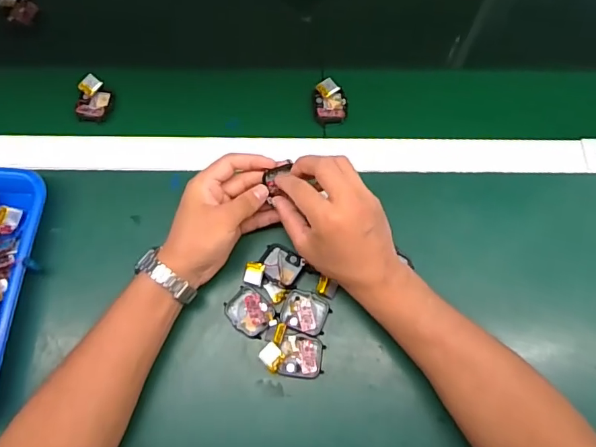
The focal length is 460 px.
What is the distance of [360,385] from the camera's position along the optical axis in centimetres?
43.5

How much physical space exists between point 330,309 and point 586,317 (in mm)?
252

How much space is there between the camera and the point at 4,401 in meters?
0.420

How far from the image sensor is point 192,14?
1.035m

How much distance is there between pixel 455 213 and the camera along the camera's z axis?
485mm

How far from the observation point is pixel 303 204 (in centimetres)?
39.7

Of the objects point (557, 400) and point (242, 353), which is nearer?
point (557, 400)

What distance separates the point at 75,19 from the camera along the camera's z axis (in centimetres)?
108.3

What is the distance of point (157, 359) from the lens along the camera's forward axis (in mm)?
429

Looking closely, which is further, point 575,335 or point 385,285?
point 575,335

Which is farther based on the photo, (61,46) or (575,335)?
(61,46)

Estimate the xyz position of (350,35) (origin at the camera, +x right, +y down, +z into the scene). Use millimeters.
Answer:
(135, -480, 1186)

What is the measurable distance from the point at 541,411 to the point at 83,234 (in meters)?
0.450

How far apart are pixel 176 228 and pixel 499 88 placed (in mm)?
526

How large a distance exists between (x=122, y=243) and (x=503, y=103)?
1.845 ft

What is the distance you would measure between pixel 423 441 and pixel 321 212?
224mm

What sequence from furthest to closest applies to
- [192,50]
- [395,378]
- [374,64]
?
1. [374,64]
2. [192,50]
3. [395,378]

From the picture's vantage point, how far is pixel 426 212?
48.9cm

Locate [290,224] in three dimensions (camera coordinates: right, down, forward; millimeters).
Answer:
(-7, 1, 428)

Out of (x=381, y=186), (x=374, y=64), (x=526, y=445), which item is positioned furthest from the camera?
(x=374, y=64)

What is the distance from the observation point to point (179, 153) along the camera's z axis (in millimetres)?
730

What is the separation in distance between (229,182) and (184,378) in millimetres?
188

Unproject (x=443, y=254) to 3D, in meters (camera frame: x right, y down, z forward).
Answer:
(0.150, 0.032, 0.479)
